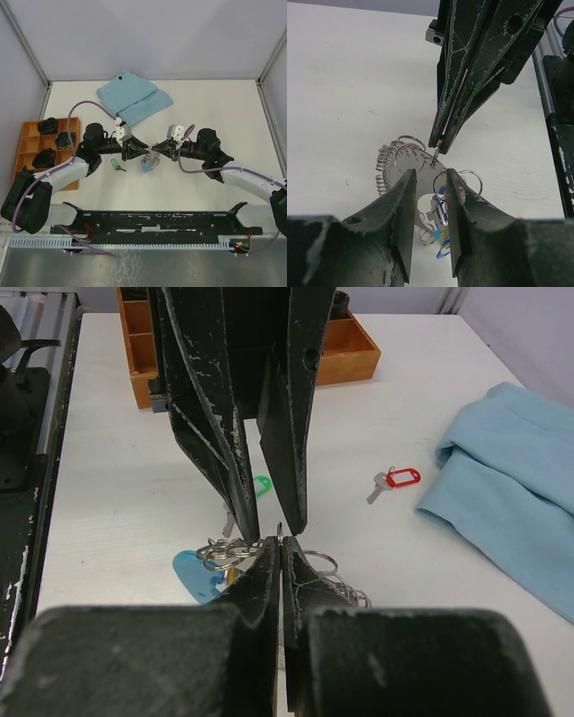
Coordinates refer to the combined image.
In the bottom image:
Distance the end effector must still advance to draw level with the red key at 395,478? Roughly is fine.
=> Still 21cm.
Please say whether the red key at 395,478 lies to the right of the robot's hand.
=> Yep.
